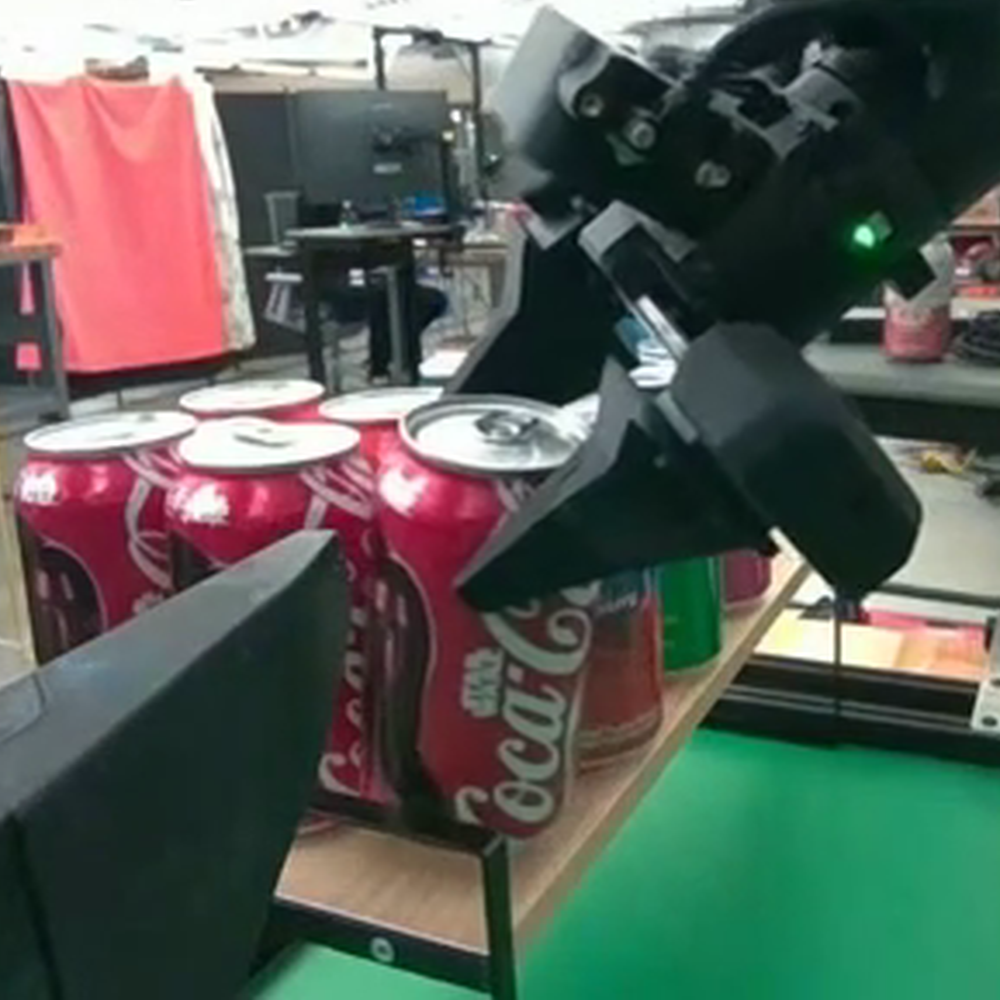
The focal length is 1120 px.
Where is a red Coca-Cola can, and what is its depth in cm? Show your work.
Position in the image: (482, 673)
Endpoints: (378, 617), (593, 617)
Size in pixels = 593 - 378 = 215 px
Physical size ≈ 5.8 cm
Distance = focal length · physical size / size in pixels = 1120 · 5.8 / 215 = 30.2 cm
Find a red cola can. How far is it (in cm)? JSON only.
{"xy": [275, 479], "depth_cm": 32.9}
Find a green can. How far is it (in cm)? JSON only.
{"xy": [690, 648], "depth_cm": 44.8}
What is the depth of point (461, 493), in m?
0.289
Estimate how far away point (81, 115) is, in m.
4.883
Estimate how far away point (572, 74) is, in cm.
24.7
